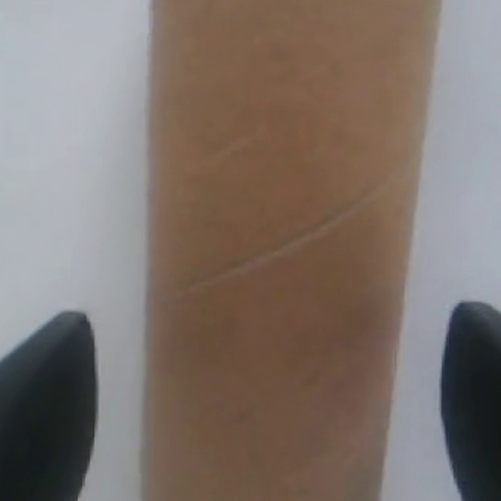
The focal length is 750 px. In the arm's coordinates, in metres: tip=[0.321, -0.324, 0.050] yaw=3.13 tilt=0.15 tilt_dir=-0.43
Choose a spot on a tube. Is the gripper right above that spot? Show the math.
Tube: at (294, 169)
Going straight down, the gripper lands at: (280, 395)
Gap right in the image ≈ 0.002 m
Gap up in the image ≈ 0.037 m
Image right, in the arm's axes = (cos(yaw), sin(yaw)) = (cos(3.13), sin(3.13)) = (-1.000, 0.012)
Image up, in the arm's axes = (-sin(yaw), cos(yaw)) = (-0.012, -1.000)
Move = gap right · image right + gap up · image up = 0.002 · (-1.000, 0.012) + 0.037 · (-0.012, -1.000) = (-0.002, -0.037) m
Goal = tip + move = (0.321, -0.324) + (-0.002, -0.037) = (0.319, -0.361) m
Distance to move = √((-0.002)² + (-0.037)²) = 0.037 m
Lined up (within 0.02 m)? 0.037 ≥ 0.02, so no
